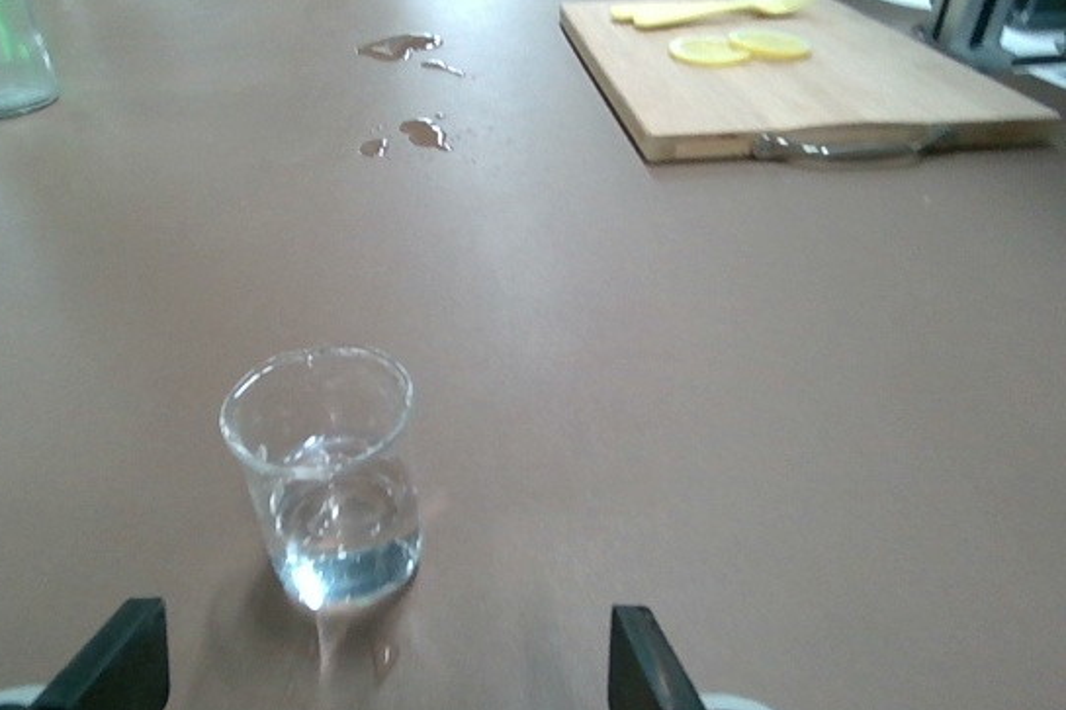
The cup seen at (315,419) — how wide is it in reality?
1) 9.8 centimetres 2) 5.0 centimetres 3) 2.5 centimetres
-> 2
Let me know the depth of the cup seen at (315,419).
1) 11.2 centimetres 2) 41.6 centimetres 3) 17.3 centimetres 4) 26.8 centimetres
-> 4
